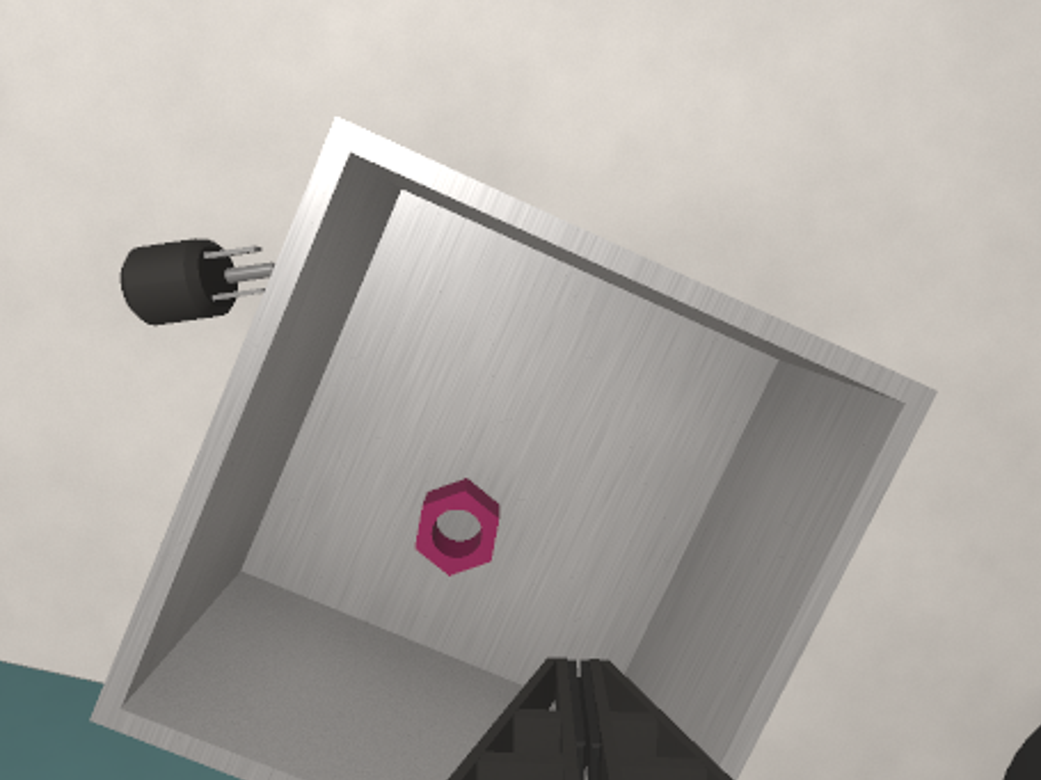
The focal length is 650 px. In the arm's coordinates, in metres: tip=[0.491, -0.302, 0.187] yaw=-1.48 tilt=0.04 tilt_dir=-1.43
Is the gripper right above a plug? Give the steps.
Plug: at (186, 280)
Going straight down, the gripper lands at: (542, 473)
Error right in the picture ≈ -0.105 m
Error up in the picture ≈ 0.066 m
Picture right, in the arm's axes = (cos(yaw), sin(yaw)) = (cos(-1.48), sin(-1.48)) = (0.091, -0.996)
Picture up, in the arm's axes = (-sin(yaw), cos(yaw)) = (0.996, 0.091)
Move = error right × picture right + error up × picture up = -0.105 × (0.091, -0.996) + 0.066 × (0.996, 0.091) = (0.056, 0.111) m
Goal = tip + move = (0.491, -0.302) + (0.056, 0.111) = (0.547, -0.191) m
Distance to move = √(0.056² + 0.111²) = 0.124 m
Lined up (within 0.02 m)? 0.124 ≥ 0.02, so no
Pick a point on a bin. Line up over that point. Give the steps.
Bin: at (589, 460)
Going straight down, the gripper lands at: (542, 473)
Error right in the picture ≈ 0.016 m
Error up in the picture ≈ 0.005 m
Picture right, in the arm's axes = (cos(yaw), sin(yaw)) = (cos(-1.48), sin(-1.48)) = (0.091, -0.996)
Picture up, in the arm's axes = (-sin(yaw), cos(yaw)) = (0.996, 0.091)
Move = error right × picture right + error up × picture up = 0.016 × (0.091, -0.996) + 0.005 × (0.996, 0.091) = (0.006, -0.015) m
Goal = tip + move = (0.491, -0.302) + (0.006, -0.015) = (0.497, -0.317) m
Distance to move = √(0.006² + (-0.015)²) = 0.016 m
Already lined up (within 0.02 m)? 0.016 < 0.02, so yes
